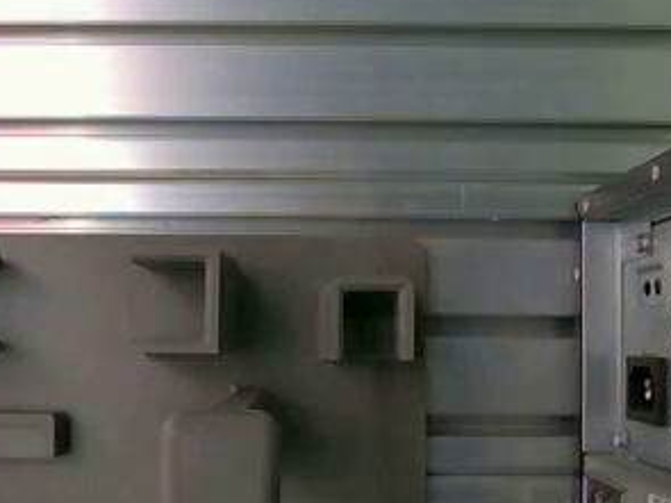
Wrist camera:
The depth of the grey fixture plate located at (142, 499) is 34.9 centimetres.
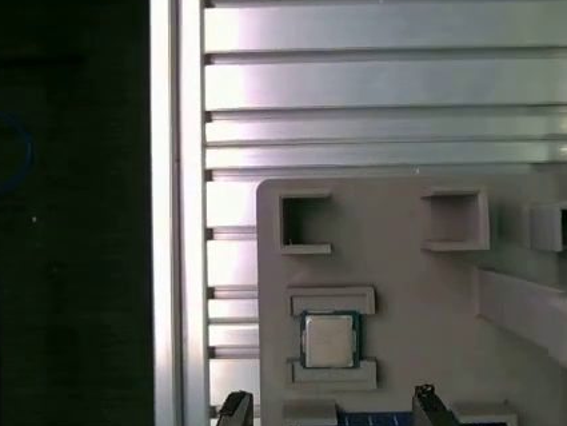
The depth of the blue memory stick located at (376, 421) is 33.4 centimetres.
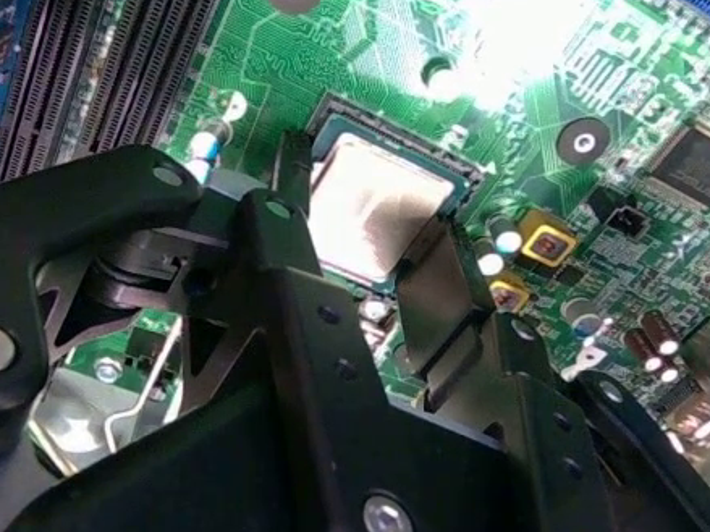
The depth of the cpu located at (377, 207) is 15.0 centimetres.
